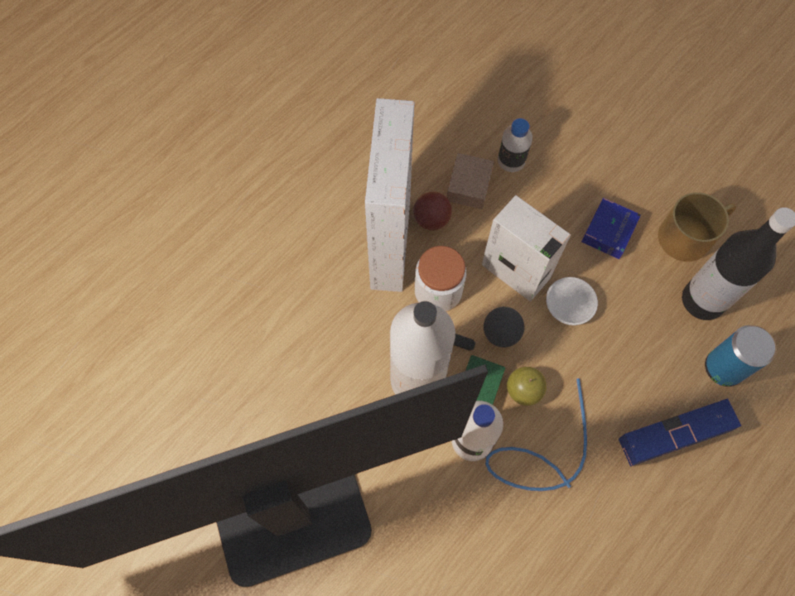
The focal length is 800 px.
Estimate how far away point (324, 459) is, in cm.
92.6
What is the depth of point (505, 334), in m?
1.263
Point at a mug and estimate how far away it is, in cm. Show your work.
Location: (696, 223)
Edges: (673, 258), (713, 197)
Size in the image = sqrt((713 - 673)**2 + (258 - 197)**2) = 73 px
Real size ~ 12.0 cm
Depth = focal length * real size / size in the image = 800 * 12.0 / 73 = 131.5 cm
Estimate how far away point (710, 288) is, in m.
1.247
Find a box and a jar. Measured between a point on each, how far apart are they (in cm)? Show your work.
Box: at (389, 193), depth ~ 107.3 cm
Jar: at (440, 277), depth ~ 124.9 cm
Offset across the image ~ 13.5 cm
Depth offset = 124.9 - 107.3 = 17.6 cm
Distance = sqrt(offset across the image**2 + depth offset**2) = sqrt(13.5**2 + 17.6**2) = 22.2 cm
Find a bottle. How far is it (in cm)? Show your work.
Location: (735, 267)
Edges: (722, 244), (759, 280)
Size in the image = sqrt((759 - 722)**2 + (280 - 244)**2) = 52 px
Real size ~ 7.3 cm
Depth = focal length * real size / size in the image = 800 * 7.3 / 52 = 112.3 cm
